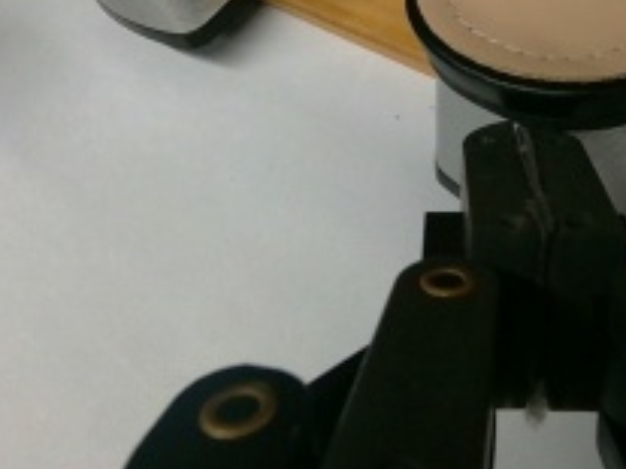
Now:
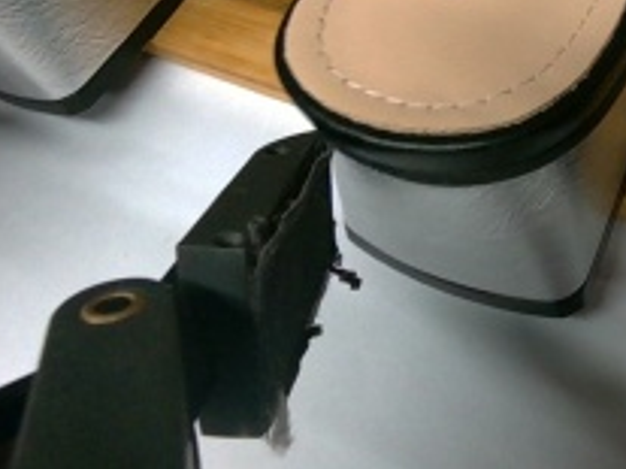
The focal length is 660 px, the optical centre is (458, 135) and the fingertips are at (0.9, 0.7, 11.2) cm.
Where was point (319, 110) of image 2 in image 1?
[446, 51]
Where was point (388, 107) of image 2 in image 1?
[508, 54]
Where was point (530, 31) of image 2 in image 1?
out of view
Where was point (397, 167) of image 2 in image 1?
[507, 108]
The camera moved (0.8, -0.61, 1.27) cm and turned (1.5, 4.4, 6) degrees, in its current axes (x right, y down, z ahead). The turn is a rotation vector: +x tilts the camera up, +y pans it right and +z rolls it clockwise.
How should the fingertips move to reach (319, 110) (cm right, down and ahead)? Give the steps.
In image 1: (446, 51)
Lens distortion: small
Corrected for the turn = (446, 51) rotated by (-1.5, -4.4, -6) degrees = (387, 72)
Shift in x = 387 - 319 = 68 px
Pixels from centre = 387 - 458 = -71 px
Depth = (focal length × move right - pixels from centre × move ahead) / shift = (660 × 0.8 - (-71) × 1.27) / 68 = (528 - (-90.17)) / 68 = 618.17 / 68 = 9.1 cm
Right of the camera = (x - centre x) × depth / focal length = (319 - 458) × 9.1 / 660 = -1.9 cm
Down from the camera = (y - centre y) × depth / focal length = (110 - 135) × 9.1 / 660 = -0.3 cm
Offset = (right, down, depth) - fingertips = (-1.9, -0.3, 9.1) - (0.9, 0.7, 11.2) = (-2.8, -1.0, -2.1) cm
Between the fingers? maybe
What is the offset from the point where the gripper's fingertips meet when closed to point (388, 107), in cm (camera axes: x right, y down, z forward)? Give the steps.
In image 1: (508, 54)
Lens distortion: small
Corrected for the turn = (508, 54) rotated by (-1.5, -4.4, -6) degrees = (449, 70)
Shift in x = 449 - 388 = 61 px
Pixels from centre = 449 - 458 = -9 px
Depth = (focal length × move right - pixels from centre × move ahead) / shift = (660 × 0.8 - (-9) × 1.27) / 61 = (528 - (-11.43)) / 61 = 539.43 / 61 = 8.8 cm
Right of the camera = (x - centre x) × depth / focal length = (388 - 458) × 8.8 / 660 = -0.9 cm
Down from the camera = (y - centre y) × depth / focal length = (107 - 135) × 8.8 / 660 = -0.4 cm
Offset = (right, down, depth) - fingertips = (-0.9, -0.4, 8.8) - (0.9, 0.7, 11.2) = (-1.8, -1.1, -2.4) cm
Between the fingers? maybe
